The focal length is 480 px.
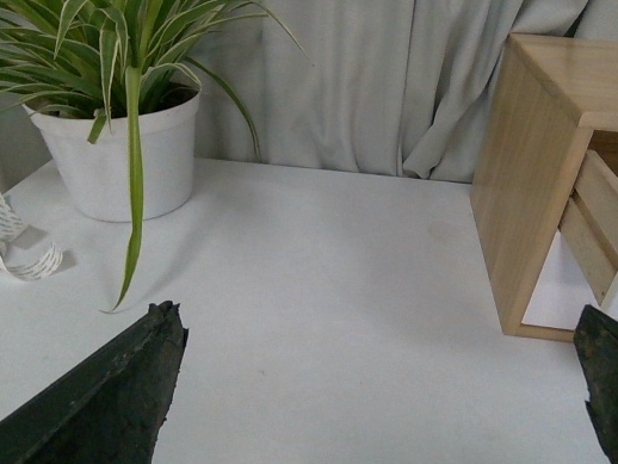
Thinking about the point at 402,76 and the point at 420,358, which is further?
the point at 402,76

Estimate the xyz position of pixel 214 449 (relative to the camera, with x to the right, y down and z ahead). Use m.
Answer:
(-0.063, 0.146, 0.322)

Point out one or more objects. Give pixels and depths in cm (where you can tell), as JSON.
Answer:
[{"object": "potted plant", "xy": [111, 81]}, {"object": "cabinet", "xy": [547, 177], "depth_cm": 34.7}]

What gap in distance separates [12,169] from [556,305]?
664mm

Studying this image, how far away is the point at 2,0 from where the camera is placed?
1.284ft

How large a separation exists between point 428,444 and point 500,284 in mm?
179

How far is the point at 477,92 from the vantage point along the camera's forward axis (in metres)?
0.550

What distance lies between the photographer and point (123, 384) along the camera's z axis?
76 mm

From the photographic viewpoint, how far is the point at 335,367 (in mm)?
383

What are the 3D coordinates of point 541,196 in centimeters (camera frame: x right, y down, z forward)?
(17.8, -2.7, 35.7)

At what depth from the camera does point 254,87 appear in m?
0.620

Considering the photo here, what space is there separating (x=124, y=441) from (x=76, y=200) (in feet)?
1.667

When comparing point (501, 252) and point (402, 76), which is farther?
point (402, 76)

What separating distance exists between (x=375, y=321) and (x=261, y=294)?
0.359 ft

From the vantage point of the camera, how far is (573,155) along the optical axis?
314mm

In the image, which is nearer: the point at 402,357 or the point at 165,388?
the point at 165,388

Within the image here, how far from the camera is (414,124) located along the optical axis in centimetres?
60.0

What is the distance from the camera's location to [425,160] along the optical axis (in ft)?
2.072
